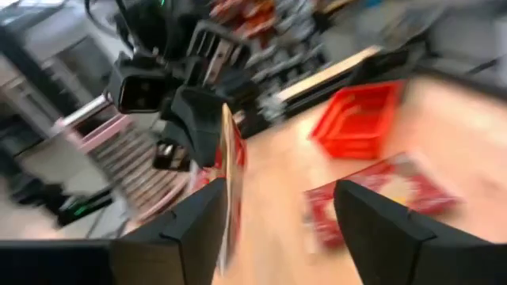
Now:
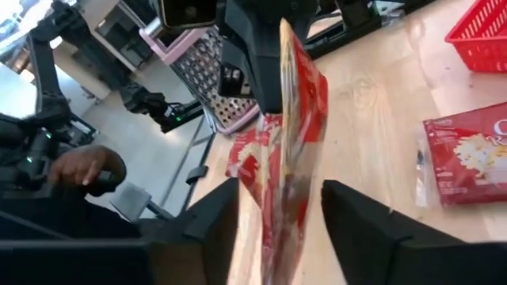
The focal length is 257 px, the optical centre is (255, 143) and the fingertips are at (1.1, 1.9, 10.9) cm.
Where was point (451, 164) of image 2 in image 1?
[325, 218]
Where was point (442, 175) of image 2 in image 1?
[320, 227]
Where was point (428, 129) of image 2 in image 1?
[308, 196]
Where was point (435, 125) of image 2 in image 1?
[312, 193]
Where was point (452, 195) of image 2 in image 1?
[330, 240]
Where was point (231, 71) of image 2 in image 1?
[164, 148]
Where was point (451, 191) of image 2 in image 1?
[328, 238]
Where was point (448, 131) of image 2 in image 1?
[321, 196]
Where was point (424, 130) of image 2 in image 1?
[305, 198]
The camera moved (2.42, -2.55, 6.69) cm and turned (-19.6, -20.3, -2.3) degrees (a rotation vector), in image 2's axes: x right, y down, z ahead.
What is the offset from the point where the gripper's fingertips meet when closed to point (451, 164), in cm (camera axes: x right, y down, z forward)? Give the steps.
Match in image 1: (325, 218)
Lens distortion: small
With the camera's turn undone = (325, 218) rotated by (19.6, 20.3, 2.3) degrees = (431, 137)
Disparity in y = 137 - 164 = -27 px
Pixels from centre = 137 - 143 = -6 px
Depth = (focal length * move down - pixels from centre * move ahead) / disparity = (257 * (-2.55) - (-6) * 6.69) / (-27) = (-655.35 - (-40.14)) / (-27) = -615.21 / (-27) = 22.8 cm
Right of the camera: about 17.6 cm
Down from the camera: about 1.9 cm
From the fingertips = (right, down, depth) - fingertips = (17.6, 1.9, 22.8) - (1.1, 1.9, 10.9) = (16.5, 0.0, 11.9) cm
Between the fingers? no
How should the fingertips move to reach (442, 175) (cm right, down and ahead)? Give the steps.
Match in image 1: (320, 227)
Lens distortion: small
With the camera's turn undone = (320, 227) rotated by (19.6, 20.3, 2.3) degrees = (422, 146)
Disparity in y = 146 - 175 = -29 px
Pixels from centre = 146 - 143 = 3 px
Depth = (focal length * move down - pixels from centre * move ahead) / disparity = (257 * (-2.55) - 3 * 6.69) / (-29) = (-655.35 - 20.07) / (-29) = -675.42 / (-29) = 23.3 cm
Right of the camera: about 17.2 cm
Down from the camera: about 2.9 cm
From the fingertips = (right, down, depth) - fingertips = (17.2, 2.9, 23.3) - (1.1, 1.9, 10.9) = (16.1, 1.0, 12.4) cm
Between the fingers? no
